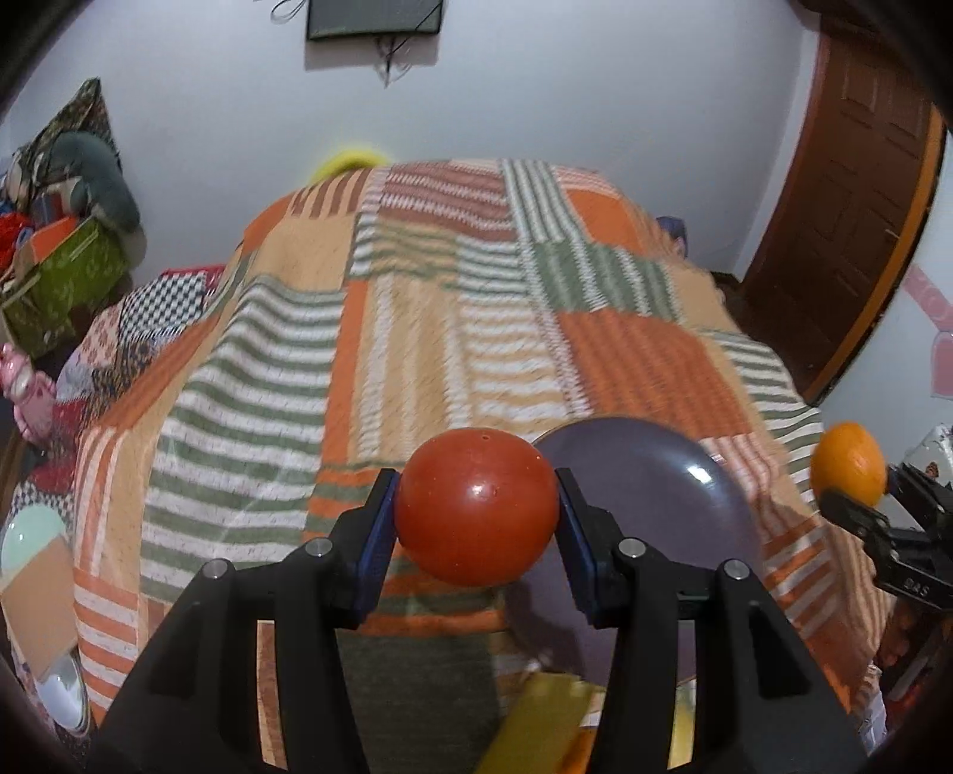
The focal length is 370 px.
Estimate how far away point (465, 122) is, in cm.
98.1
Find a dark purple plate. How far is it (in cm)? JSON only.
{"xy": [666, 493], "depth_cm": 22.6}
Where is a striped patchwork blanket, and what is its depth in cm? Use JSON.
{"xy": [382, 310], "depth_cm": 31.7}
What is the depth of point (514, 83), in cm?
89.8
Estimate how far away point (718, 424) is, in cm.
27.6
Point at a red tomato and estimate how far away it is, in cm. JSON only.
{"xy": [477, 498], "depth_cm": 8.9}
